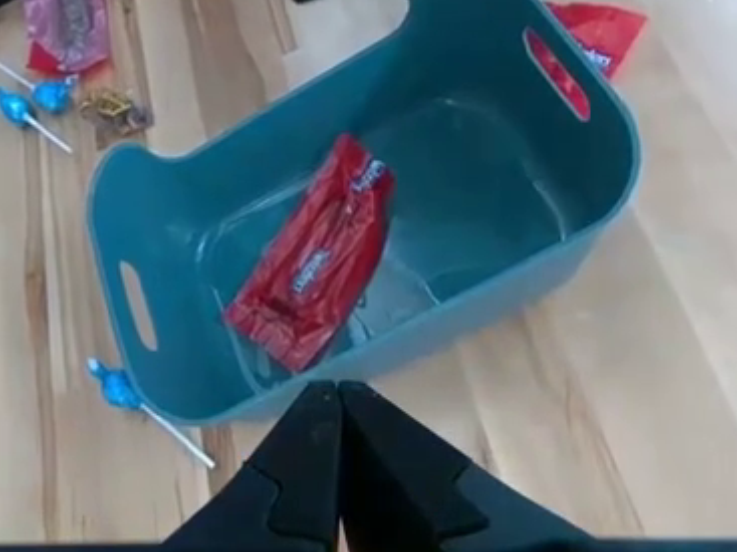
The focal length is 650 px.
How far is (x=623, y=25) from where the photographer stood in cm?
33.5

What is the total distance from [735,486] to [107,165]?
28.3 centimetres

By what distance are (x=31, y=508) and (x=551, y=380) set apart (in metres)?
0.268

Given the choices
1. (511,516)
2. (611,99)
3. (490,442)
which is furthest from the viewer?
(490,442)

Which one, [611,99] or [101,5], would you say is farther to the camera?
[101,5]

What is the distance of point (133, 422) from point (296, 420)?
270mm

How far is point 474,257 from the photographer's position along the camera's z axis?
0.312 metres

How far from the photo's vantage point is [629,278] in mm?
294

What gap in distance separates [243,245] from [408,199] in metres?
0.088

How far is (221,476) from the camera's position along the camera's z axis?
0.303m

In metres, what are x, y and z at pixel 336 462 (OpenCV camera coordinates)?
(-0.004, 0.022, 0.075)

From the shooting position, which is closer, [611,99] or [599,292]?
[611,99]

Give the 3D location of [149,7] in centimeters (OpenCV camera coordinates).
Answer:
(-15.0, -18.4, 43.5)

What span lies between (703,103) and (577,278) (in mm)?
98

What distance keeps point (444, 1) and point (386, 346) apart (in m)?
0.150

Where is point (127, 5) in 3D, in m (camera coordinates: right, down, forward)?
(-0.168, -0.189, 0.442)

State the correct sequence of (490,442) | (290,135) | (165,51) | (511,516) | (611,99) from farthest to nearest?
1. (165,51)
2. (290,135)
3. (490,442)
4. (611,99)
5. (511,516)

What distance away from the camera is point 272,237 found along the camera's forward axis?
33.5cm

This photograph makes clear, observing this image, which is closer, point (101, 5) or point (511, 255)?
point (511, 255)

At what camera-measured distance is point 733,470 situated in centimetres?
25.9

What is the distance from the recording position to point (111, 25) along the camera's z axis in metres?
0.439

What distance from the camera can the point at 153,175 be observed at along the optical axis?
30.8 cm

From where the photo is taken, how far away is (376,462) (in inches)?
3.06
